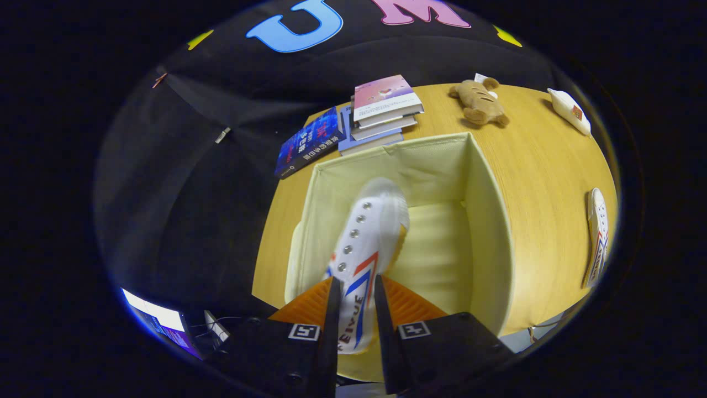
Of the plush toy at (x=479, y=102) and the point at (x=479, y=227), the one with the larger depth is the plush toy at (x=479, y=102).
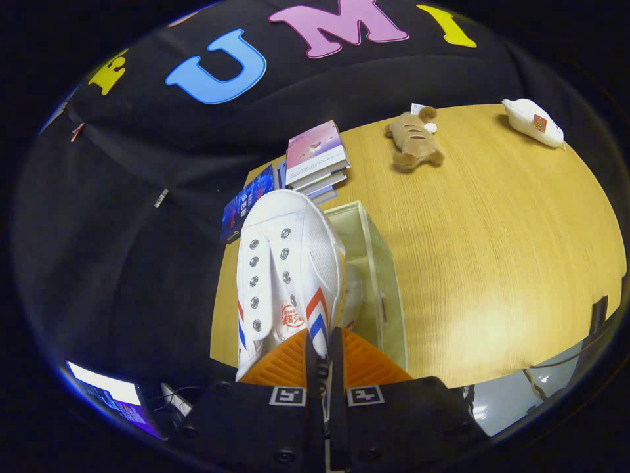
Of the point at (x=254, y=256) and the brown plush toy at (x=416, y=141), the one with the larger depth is the brown plush toy at (x=416, y=141).
